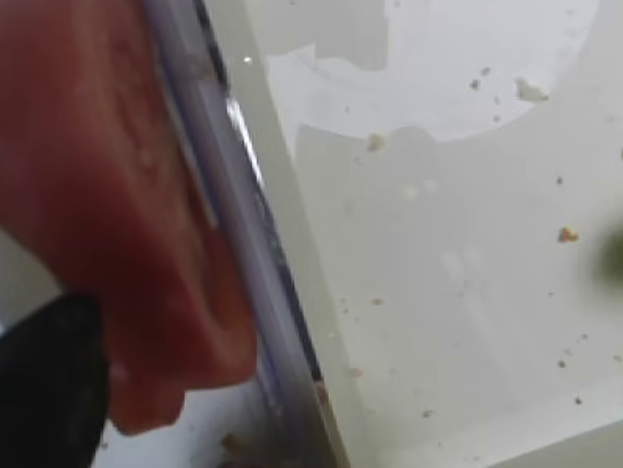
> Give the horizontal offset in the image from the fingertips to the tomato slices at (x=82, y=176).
left by 42 mm
